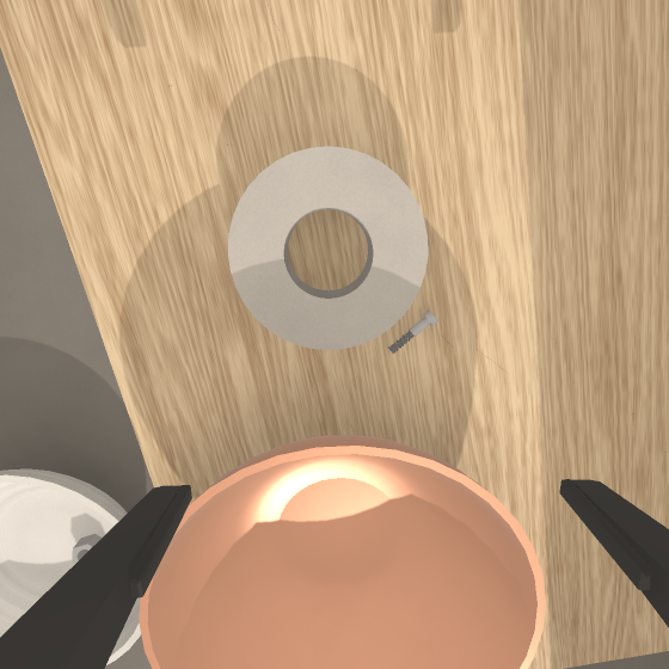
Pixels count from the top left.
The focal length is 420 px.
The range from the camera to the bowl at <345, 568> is 20cm.
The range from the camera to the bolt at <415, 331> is 17cm.
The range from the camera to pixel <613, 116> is 16cm.
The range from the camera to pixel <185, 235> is 17cm.
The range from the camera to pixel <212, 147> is 16cm.
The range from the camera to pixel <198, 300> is 17cm.
